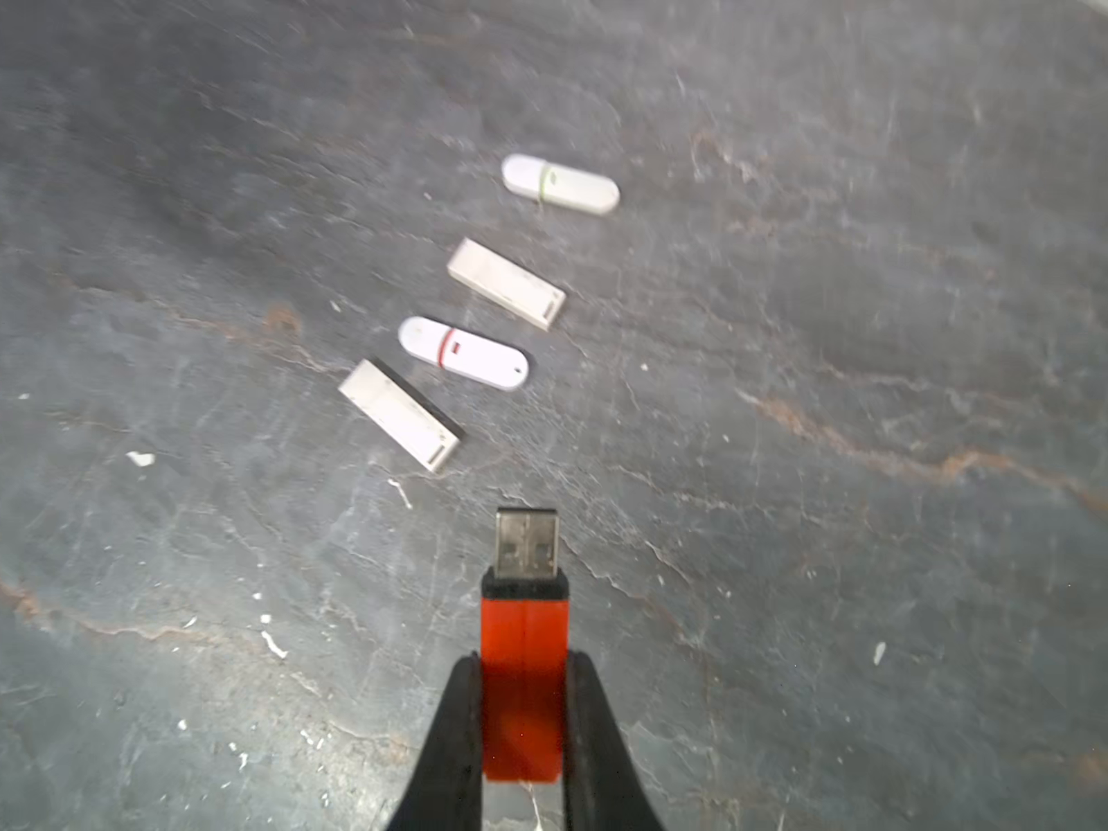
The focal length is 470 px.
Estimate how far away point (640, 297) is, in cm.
22.8
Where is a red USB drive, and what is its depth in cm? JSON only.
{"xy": [527, 593], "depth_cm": 8.9}
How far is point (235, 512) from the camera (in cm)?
20.1
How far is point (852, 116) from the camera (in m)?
0.26
